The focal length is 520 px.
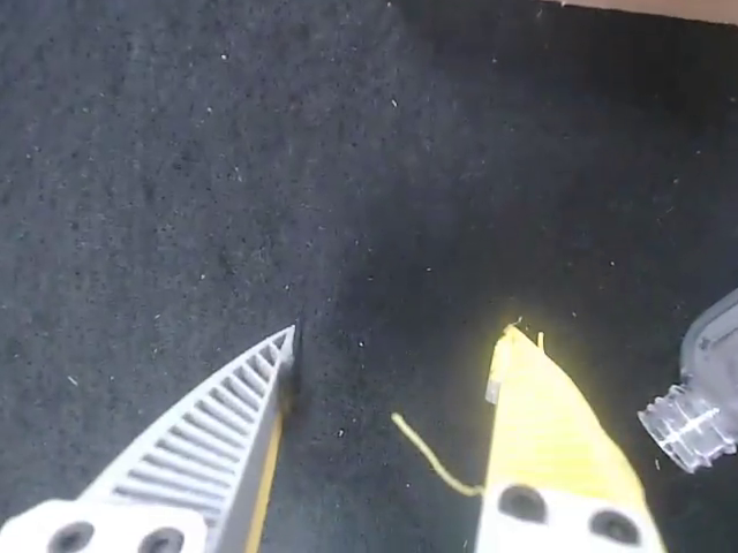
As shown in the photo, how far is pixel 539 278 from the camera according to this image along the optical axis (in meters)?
0.150

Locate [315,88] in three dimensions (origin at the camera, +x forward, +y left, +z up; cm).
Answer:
(14.7, 1.1, 5.1)

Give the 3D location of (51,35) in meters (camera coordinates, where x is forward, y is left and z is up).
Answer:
(0.147, 0.085, 0.066)

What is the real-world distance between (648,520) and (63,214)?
0.508 feet

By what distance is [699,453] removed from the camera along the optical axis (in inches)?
4.95

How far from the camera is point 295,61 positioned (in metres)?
0.147

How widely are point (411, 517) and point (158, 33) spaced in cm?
15.8

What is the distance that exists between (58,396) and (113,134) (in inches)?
3.10

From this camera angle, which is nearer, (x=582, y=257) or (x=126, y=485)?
(x=126, y=485)

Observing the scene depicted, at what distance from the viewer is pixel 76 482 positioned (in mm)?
159

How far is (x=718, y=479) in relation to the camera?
15.5 centimetres

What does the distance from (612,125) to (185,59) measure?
4.76 inches

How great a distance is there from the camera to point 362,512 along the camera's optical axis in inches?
6.23

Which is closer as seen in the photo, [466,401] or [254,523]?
[254,523]

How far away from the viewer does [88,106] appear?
14.8 cm

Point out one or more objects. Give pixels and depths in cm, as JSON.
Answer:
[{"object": "bottle", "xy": [691, 419], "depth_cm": 12.7}]

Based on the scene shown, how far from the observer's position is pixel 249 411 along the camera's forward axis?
9.9 centimetres
